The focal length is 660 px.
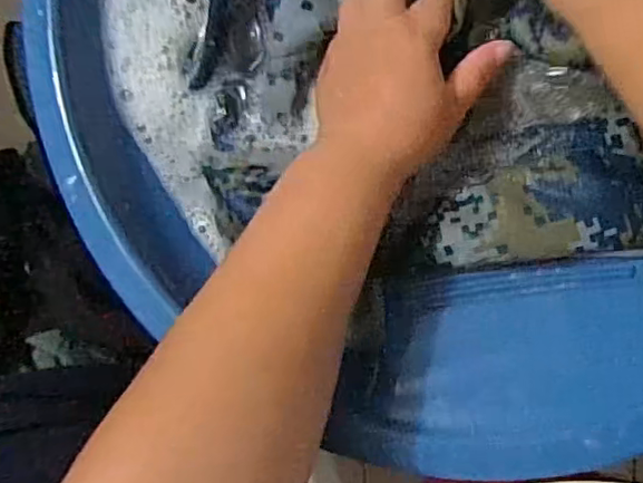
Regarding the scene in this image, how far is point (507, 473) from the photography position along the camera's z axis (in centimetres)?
33.0

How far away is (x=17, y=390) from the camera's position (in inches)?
25.71

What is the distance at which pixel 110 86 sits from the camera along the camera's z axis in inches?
16.79

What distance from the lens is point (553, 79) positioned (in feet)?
1.218

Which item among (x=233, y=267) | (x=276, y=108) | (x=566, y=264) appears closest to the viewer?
(x=233, y=267)

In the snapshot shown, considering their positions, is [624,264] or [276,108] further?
[276,108]

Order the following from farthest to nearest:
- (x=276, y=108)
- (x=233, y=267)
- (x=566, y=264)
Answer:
(x=276, y=108)
(x=566, y=264)
(x=233, y=267)

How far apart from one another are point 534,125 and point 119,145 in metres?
0.246

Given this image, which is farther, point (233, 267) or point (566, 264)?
point (566, 264)

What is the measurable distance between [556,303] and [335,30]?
0.653 feet

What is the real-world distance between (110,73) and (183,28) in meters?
0.050

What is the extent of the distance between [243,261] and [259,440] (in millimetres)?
81

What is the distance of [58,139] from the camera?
0.406 meters

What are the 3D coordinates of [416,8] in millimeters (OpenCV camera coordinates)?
(56, -129, 370)

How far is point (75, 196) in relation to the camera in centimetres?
40.2

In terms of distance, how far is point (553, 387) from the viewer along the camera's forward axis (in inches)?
13.08

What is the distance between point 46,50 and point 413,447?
300 mm

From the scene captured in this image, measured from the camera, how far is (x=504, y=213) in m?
0.350

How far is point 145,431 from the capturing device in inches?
10.82

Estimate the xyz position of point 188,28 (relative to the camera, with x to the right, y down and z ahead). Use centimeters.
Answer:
(-7.2, -12.4, 41.8)

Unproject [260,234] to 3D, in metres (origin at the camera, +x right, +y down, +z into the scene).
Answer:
(-0.026, -0.002, 0.321)

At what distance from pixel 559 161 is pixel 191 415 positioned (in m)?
0.228
